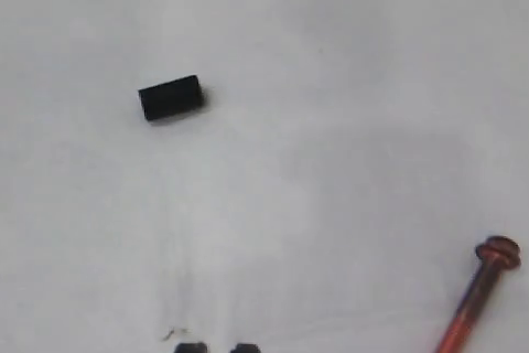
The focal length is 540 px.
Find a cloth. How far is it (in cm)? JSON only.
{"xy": [24, 221], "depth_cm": 28.3}
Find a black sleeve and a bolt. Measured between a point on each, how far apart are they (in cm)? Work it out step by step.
Black sleeve: at (171, 97), depth ≈ 29.6 cm
Bolt: at (474, 307), depth ≈ 25.4 cm
Offset across the image ≈ 18.2 cm
Depth offset = 29.6 − 25.4 = 4.2 cm
Distance = √(offset across the image² + depth offset²) = √(18.2² + 4.2²) = 18.7 cm
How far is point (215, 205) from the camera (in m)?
0.28
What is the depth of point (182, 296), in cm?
26.6
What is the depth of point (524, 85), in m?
0.31
